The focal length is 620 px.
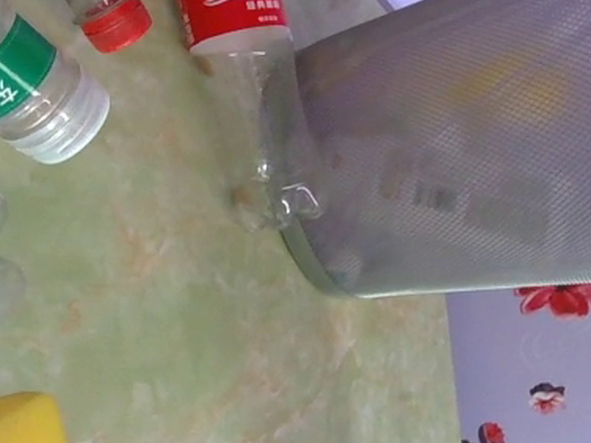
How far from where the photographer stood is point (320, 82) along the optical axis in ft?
1.407

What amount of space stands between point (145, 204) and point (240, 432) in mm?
146

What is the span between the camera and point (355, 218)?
0.409 m

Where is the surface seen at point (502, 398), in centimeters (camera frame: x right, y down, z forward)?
(26.5, 22.6, 77.2)

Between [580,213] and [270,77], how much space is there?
0.660 feet

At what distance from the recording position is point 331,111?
1.368 feet

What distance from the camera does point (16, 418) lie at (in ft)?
0.288

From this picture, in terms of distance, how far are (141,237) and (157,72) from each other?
98 mm

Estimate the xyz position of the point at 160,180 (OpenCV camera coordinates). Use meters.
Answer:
(-0.073, -0.023, 0.346)

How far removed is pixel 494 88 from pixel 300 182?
13.1 cm

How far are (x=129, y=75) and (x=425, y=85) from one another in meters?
0.174

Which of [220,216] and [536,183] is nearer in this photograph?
[536,183]

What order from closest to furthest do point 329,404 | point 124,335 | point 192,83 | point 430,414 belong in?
1. point 124,335
2. point 192,83
3. point 329,404
4. point 430,414

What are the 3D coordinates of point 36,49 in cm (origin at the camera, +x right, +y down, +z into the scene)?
(-9.1, -6.2, 22.6)

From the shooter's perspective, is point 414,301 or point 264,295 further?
point 414,301

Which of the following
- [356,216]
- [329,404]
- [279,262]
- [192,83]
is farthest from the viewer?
[329,404]

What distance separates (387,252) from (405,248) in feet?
0.044

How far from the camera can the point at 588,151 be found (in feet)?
1.048

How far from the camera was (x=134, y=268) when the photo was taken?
1.046ft

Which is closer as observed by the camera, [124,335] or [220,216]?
[124,335]

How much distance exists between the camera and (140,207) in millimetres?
328

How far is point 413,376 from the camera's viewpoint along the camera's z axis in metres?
0.623

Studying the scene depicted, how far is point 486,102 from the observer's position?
34.9cm
